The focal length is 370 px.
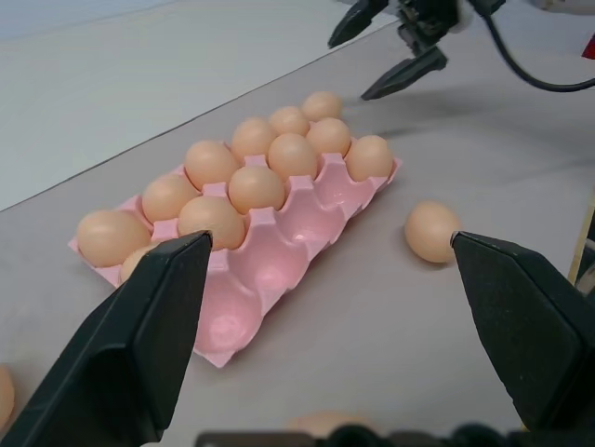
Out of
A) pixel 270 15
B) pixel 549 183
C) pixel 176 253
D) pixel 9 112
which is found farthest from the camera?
pixel 270 15

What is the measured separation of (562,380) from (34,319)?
25.9 cm

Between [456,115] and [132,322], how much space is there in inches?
17.55

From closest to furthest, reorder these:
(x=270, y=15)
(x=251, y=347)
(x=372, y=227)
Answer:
(x=251, y=347) → (x=372, y=227) → (x=270, y=15)

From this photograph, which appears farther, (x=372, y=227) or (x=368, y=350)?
(x=372, y=227)

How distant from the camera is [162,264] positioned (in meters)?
0.073

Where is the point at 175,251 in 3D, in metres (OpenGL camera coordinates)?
(-0.026, -0.006, -0.078)

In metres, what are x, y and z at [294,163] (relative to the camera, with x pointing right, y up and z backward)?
(-0.003, 0.047, -0.279)

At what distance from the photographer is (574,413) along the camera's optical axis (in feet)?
0.207

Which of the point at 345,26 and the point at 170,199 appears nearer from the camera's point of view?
the point at 170,199

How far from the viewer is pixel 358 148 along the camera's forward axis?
299 millimetres

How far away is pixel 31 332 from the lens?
0.212 meters

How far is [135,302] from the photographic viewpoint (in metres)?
0.065

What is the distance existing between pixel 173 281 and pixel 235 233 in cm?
16.0

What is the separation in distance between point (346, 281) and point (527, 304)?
0.595 ft

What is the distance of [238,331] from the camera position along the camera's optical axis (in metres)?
0.207

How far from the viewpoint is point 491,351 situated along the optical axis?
8.4 centimetres

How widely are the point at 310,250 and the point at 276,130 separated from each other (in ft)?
0.473

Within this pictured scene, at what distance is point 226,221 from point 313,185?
73 millimetres

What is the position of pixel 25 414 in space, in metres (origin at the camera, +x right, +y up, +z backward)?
(-0.039, -0.027, -0.052)

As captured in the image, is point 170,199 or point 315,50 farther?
point 315,50

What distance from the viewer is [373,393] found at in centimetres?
19.6

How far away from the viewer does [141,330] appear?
61mm
